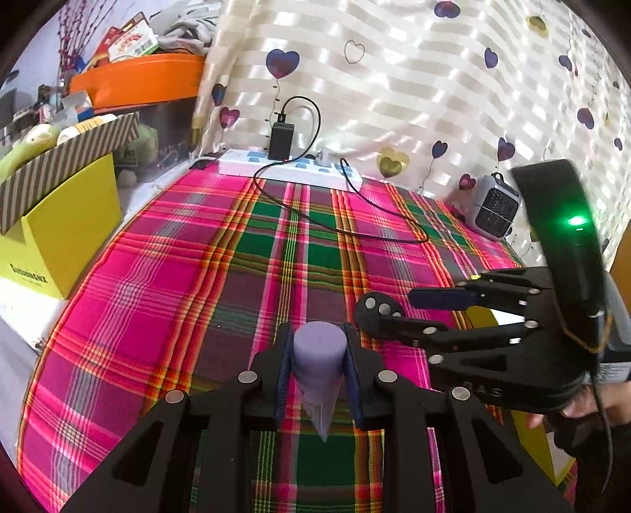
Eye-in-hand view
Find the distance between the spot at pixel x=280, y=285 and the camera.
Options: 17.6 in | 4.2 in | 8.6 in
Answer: 8.6 in
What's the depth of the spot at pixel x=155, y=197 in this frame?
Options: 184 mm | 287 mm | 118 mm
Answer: 287 mm
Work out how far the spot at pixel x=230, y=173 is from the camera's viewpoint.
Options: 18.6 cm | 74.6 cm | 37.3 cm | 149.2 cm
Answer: 37.3 cm
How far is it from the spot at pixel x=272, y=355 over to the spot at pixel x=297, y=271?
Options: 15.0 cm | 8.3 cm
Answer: 15.0 cm
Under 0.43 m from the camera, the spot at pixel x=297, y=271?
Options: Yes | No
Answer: Yes
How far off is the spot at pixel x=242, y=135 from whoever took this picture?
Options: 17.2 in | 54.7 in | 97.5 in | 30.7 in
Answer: 17.2 in
